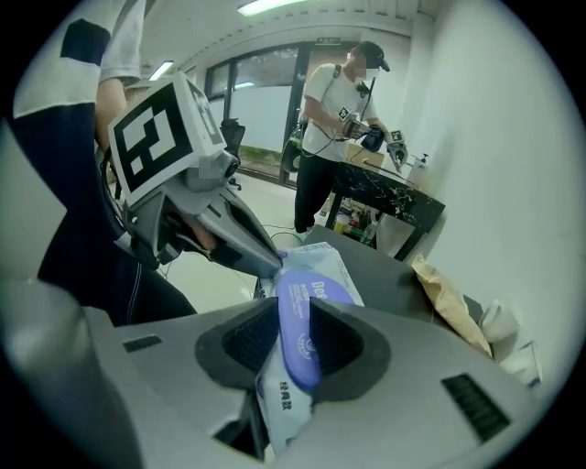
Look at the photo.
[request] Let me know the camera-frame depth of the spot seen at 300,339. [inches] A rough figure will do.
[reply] About 4 inches.
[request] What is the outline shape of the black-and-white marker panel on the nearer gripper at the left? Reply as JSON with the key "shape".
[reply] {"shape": "square"}
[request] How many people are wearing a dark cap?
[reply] One.
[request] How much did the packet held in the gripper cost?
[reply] Can't tell from the photo.
